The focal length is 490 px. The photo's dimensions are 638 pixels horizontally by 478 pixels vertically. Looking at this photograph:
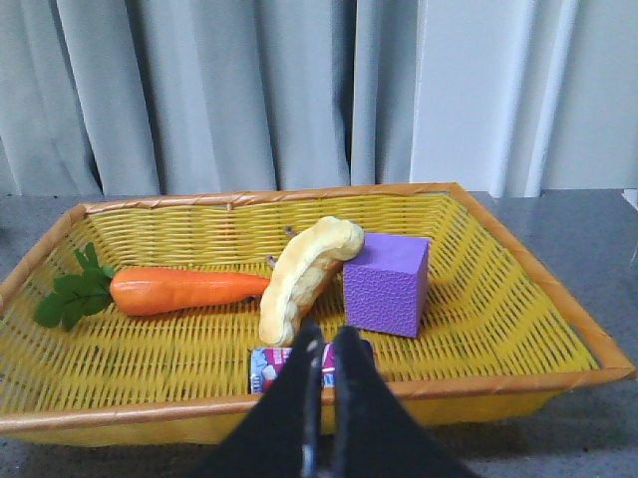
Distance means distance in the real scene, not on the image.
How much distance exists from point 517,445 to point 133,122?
0.562 m

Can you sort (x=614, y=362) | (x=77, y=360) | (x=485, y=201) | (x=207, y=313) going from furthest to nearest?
(x=485, y=201) → (x=207, y=313) → (x=77, y=360) → (x=614, y=362)

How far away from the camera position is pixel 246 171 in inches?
26.55

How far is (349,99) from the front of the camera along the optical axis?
25.39 inches

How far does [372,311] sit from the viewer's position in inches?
15.33

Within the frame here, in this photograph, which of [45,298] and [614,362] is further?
[45,298]

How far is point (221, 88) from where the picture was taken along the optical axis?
0.614 metres

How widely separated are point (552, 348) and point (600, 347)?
1.43 inches

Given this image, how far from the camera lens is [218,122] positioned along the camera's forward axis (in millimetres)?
633

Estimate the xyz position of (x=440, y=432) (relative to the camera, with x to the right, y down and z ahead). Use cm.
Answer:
(7.6, 13.3, 31.9)

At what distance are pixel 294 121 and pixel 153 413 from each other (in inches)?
18.76

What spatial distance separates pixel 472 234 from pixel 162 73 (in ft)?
1.435

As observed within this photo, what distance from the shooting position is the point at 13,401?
1.019 feet

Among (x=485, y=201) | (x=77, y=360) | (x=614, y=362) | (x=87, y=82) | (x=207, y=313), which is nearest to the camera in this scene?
(x=614, y=362)

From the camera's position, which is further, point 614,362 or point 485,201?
point 485,201

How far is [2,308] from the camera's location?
342 millimetres

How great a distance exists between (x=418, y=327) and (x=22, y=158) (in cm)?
56.2

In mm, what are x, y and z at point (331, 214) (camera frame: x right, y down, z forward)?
(9, -14, 505)

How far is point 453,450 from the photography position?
0.308 m

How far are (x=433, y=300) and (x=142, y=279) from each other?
0.253 m

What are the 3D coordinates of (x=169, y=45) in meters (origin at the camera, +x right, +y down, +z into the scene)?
(-0.189, -0.227, 0.609)

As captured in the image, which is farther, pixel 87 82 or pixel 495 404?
pixel 87 82

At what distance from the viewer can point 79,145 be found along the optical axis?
0.641m
